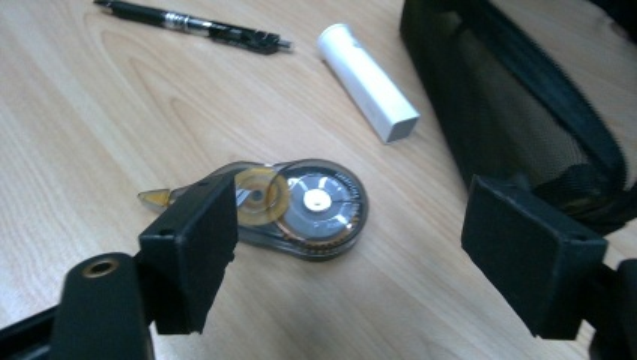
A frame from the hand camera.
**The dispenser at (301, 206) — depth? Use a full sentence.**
The z-distance from the camera to the dispenser at (301, 206) is 5.6 inches.

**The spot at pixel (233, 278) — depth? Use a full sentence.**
The z-distance from the camera to the spot at pixel (233, 278) is 5.5 inches.

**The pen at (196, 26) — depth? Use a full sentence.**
The z-distance from the camera to the pen at (196, 26) is 9.1 inches.

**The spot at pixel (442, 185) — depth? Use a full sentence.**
The z-distance from the camera to the spot at pixel (442, 185) is 7.2 inches.

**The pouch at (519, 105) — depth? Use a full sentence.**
The z-distance from the camera to the pouch at (519, 105) is 5.3 inches.

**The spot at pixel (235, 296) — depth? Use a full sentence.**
The z-distance from the camera to the spot at pixel (235, 296) is 5.3 inches.

